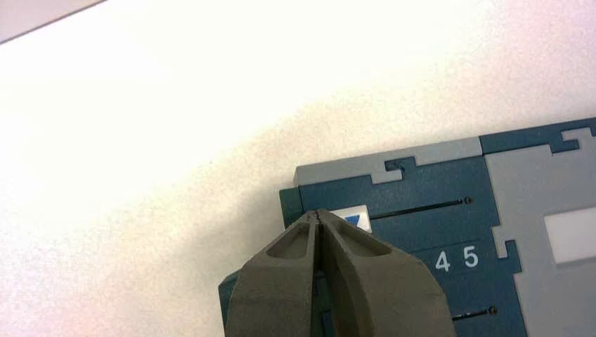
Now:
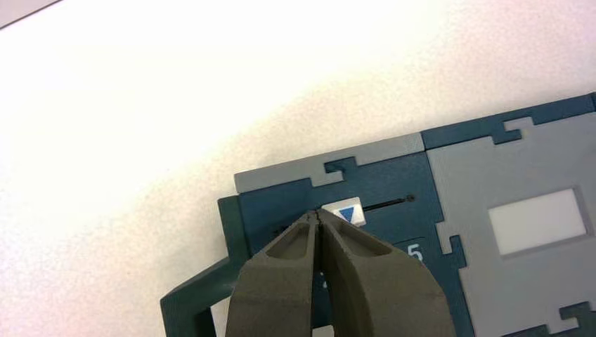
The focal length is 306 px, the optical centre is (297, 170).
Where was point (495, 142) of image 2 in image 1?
[553, 151]
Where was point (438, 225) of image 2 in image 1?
[493, 229]
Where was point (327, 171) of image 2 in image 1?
[387, 169]
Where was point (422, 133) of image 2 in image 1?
[480, 138]
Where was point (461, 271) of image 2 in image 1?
[516, 276]
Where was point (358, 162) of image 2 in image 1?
[418, 162]
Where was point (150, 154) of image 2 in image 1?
[195, 146]
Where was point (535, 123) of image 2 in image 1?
[592, 134]
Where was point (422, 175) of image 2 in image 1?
[479, 178]
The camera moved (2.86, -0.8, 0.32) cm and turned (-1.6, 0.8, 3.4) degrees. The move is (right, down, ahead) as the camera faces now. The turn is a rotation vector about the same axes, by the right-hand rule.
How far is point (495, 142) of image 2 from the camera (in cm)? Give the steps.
Same point in image 1: (553, 151)
Lens distortion: small
With the camera's turn undone = (553, 151) rotated by (1.6, -0.8, -3.4) degrees = (545, 128)
Shift in x = 545 − 495 = 50 px
Pixels from centre = 545 − 297 = 248 px
Depth = (focal length × move right − pixels from centre × move ahead) ÷ shift = (306 × 2.86 − 248 × 0.32) ÷ 50 = (875.16 − 79.36) ÷ 50 = 795.8 ÷ 50 = 15.9 cm
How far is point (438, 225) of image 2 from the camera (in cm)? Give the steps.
Same point in image 1: (493, 229)
Lens distortion: small
With the camera's turn undone = (493, 229) rotated by (1.6, -0.8, -3.4) degrees = (489, 208)
Shift in x = 489 − 438 = 51 px
Pixels from centre = 489 − 297 = 192 px
Depth = (focal length × move right − pixels from centre × move ahead) ÷ shift = (306 × 2.86 − 192 × 0.32) ÷ 51 = (875.16 − 61.44) ÷ 51 = 813.72 ÷ 51 = 16.0 cm
